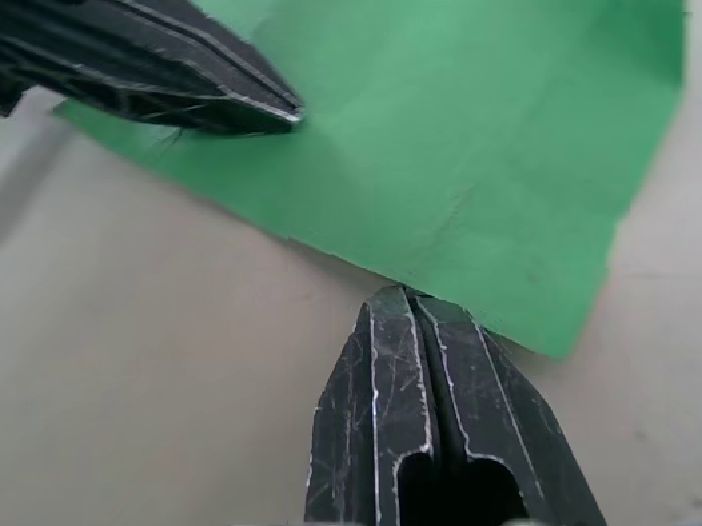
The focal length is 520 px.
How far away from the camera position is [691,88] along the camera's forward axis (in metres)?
0.115

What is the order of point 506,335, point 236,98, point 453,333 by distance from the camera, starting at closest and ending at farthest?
point 453,333
point 506,335
point 236,98

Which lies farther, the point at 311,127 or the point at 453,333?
the point at 311,127

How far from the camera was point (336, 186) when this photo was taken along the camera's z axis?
122 mm

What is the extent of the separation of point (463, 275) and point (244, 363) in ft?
0.159

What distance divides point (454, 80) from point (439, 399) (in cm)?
8.4

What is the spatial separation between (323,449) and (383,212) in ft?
0.204

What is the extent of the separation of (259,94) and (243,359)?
0.062 metres

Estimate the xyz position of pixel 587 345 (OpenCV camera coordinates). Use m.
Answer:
(0.044, 0.015, 0.095)

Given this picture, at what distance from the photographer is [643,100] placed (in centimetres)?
11.3

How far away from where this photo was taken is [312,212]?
122 mm

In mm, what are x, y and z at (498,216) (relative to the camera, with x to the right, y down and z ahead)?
(30, -9, 106)

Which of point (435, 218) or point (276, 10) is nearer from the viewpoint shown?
point (435, 218)

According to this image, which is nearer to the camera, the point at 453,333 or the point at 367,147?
the point at 453,333

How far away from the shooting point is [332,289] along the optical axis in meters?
0.112

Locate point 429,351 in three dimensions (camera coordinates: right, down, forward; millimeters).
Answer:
(11, 12, 73)

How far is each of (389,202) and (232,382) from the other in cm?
5.0

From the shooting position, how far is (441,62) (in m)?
0.126

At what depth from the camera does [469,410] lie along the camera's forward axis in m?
0.063

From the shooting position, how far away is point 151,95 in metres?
0.118

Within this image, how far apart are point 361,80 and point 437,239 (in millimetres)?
52

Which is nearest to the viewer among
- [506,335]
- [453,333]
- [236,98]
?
[453,333]

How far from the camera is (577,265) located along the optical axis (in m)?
0.100
